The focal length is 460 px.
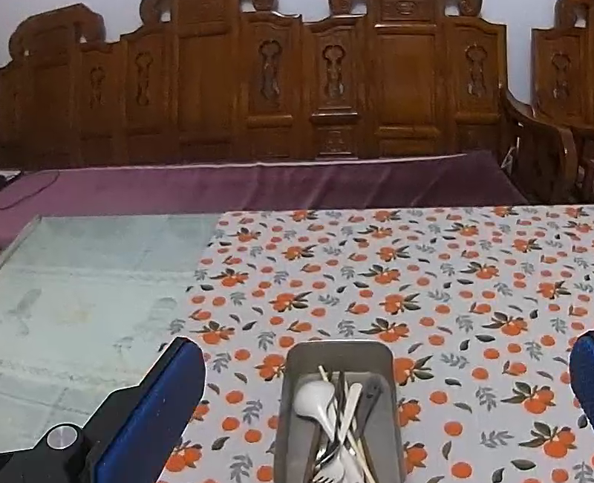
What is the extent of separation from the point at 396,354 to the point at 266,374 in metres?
0.169

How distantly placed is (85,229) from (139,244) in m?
0.184

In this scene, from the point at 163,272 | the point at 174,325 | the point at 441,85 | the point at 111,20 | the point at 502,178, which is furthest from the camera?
the point at 111,20

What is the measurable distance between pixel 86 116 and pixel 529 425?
69.37 inches

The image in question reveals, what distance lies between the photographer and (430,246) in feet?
2.586

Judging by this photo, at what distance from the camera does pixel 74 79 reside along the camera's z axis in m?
1.598

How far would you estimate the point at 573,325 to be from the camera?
22.17 inches

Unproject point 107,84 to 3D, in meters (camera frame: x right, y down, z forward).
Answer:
(-0.755, -0.577, 1.585)

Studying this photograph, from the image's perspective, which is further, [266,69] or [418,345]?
[266,69]

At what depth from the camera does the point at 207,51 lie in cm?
149.9

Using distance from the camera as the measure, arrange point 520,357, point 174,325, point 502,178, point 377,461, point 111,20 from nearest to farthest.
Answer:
1. point 377,461
2. point 520,357
3. point 174,325
4. point 502,178
5. point 111,20

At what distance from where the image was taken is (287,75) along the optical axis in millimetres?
1483

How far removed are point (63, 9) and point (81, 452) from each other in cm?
196.8

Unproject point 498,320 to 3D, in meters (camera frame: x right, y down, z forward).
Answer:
(0.283, 0.117, 0.600)

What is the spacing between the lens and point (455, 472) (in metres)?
0.408

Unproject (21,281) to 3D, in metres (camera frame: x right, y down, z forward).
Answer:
(-0.555, 0.087, 0.792)

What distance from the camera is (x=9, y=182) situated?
5.240 ft

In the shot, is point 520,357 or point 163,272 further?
point 163,272

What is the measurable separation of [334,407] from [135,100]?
1.456 metres

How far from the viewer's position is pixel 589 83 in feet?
4.315

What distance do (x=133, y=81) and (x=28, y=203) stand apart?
0.586 metres

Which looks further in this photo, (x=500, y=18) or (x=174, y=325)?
(x=500, y=18)

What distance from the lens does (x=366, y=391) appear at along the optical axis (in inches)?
20.36
